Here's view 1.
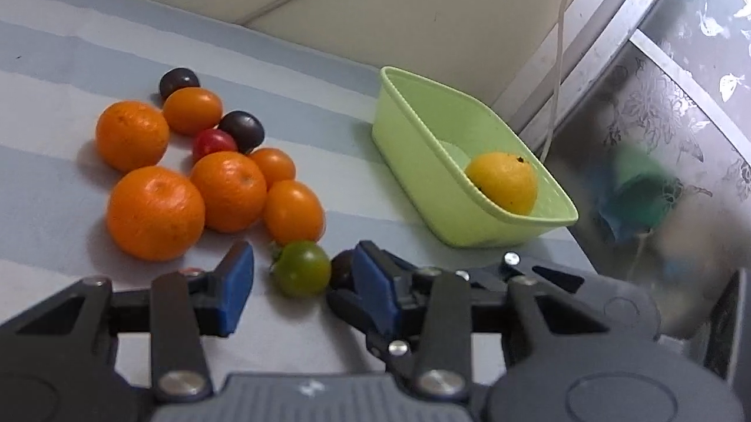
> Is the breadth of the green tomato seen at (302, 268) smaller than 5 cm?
Yes
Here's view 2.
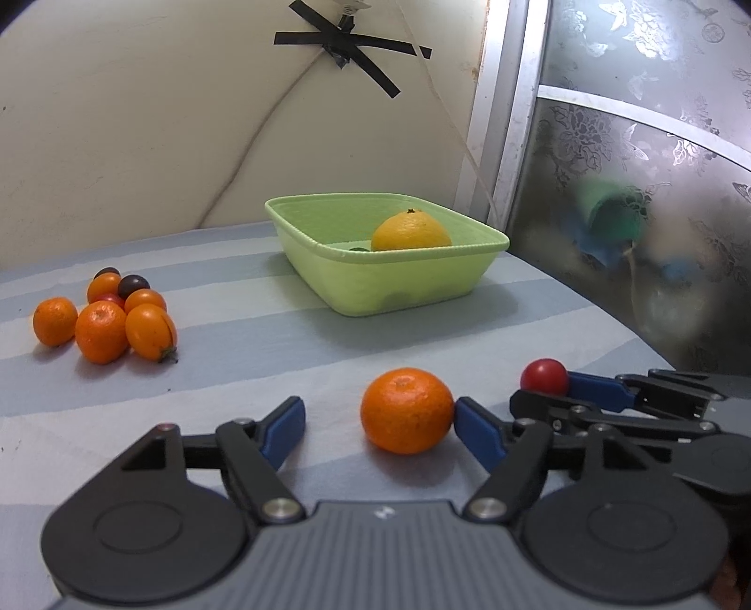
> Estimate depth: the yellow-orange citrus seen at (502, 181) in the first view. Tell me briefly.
The depth of the yellow-orange citrus seen at (502, 181) in the first view is 31.4 cm.
